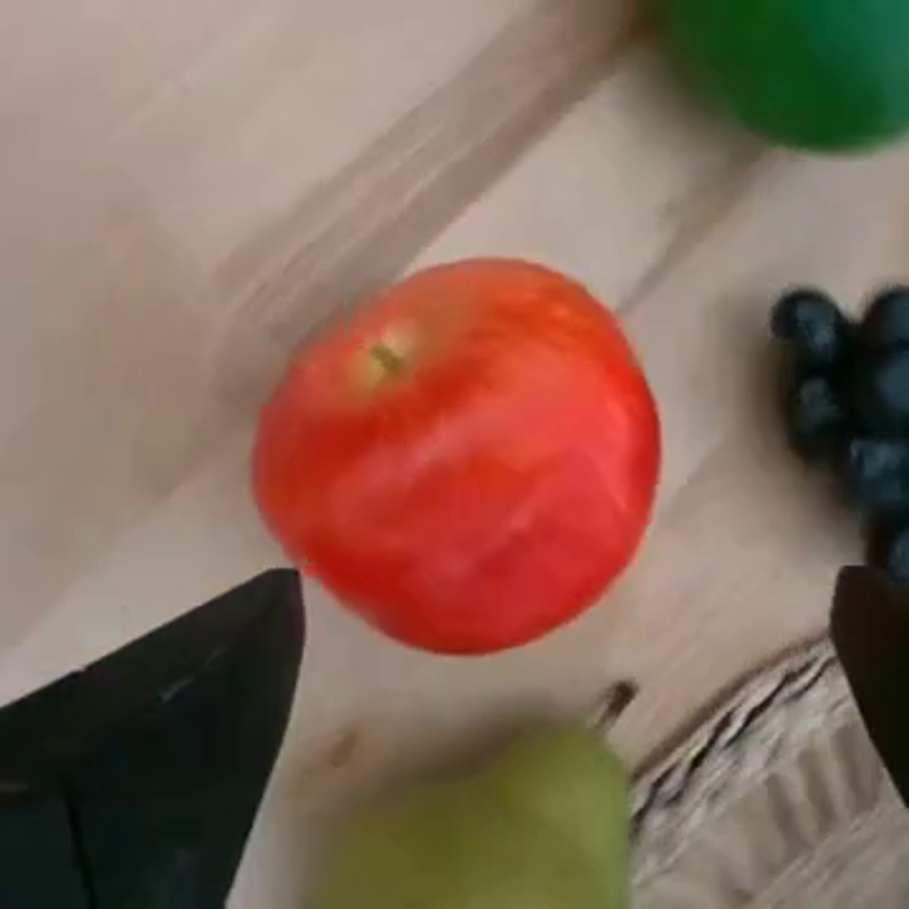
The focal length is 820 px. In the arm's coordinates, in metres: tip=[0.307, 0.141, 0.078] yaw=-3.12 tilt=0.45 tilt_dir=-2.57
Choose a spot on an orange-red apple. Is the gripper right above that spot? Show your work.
Orange-red apple: pixel (455, 455)
Going straight down, the gripper lands at: (501, 559)
Error right in the picture ≈ -0.008 m
Error up in the picture ≈ 0.017 m
Picture right, in the arm's axes = (cos(yaw), sin(yaw)) = (cos(-3.12), sin(-3.12)) = (-1.000, -0.022)
Picture up, in the arm's axes = (-sin(yaw), cos(yaw)) = (0.022, -1.000)
Move = error right × picture right + error up × picture up = -0.008 × (-1.000, -0.022) + 0.017 × (0.022, -1.000) = (0.008, -0.017) m
New position = tip + move = (0.307, 0.141) + (0.008, -0.017) = (0.315, 0.124) m
Length of the move = √(0.008² + (-0.017)²) = 0.019 m
Lined up (within 0.02 m)? 0.019 < 0.02, so yes
